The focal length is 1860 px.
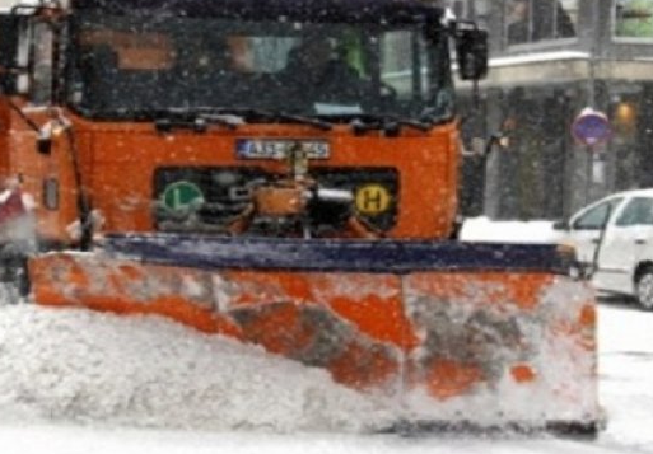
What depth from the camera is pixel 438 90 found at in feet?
36.0

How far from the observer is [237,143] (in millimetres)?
10515

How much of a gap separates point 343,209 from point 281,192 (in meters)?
0.41

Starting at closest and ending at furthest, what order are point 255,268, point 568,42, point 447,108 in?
point 255,268 → point 447,108 → point 568,42

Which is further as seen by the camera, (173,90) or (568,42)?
(568,42)

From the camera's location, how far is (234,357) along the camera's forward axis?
9278 mm

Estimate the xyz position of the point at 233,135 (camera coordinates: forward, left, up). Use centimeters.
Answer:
(1052, 52, 52)

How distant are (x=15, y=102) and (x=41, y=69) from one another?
0.76 meters

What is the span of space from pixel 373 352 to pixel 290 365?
42 centimetres

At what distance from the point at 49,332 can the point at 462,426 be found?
2143mm

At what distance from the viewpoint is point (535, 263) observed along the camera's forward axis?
9536mm

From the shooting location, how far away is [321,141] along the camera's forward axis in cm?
1062

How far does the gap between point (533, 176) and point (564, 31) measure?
3941mm

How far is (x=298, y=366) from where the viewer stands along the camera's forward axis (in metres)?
9.37

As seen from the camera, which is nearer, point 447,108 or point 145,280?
point 145,280

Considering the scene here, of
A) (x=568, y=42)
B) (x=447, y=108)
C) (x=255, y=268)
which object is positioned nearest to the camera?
(x=255, y=268)

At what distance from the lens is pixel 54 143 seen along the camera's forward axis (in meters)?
10.6

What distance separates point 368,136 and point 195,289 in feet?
6.12

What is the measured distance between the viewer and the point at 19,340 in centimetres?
927

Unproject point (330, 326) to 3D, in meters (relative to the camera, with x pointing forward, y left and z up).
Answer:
(9.40, -0.02, -0.50)

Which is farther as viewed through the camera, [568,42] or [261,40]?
[568,42]

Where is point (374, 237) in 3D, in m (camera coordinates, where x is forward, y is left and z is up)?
(10.73, -0.28, -0.06)

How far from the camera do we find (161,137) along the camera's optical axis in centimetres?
1050
